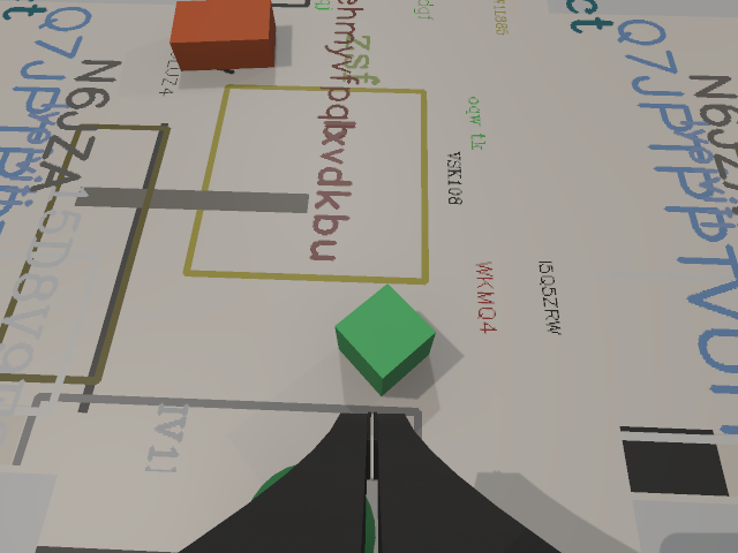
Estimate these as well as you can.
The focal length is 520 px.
Prompt: In this image, how far are the gripper's fingertips from the block at x=384, y=339? Measure in inches. Number only.
Response: 3.0

Prompt: how far from the block at x=224, y=35 are the gripper tips right now
Measure in inches. Number only.
Response: 10.2

Prompt: The spot at x=507, y=100: offset from the fingertips, in the hand frame? Measure in inches.
Response: right: 3.1, up: 5.1, forward: 7.1

Prompt: What is the depth value of the spot at x=163, y=351? Measure in inches. Number only.
Response: 9.3

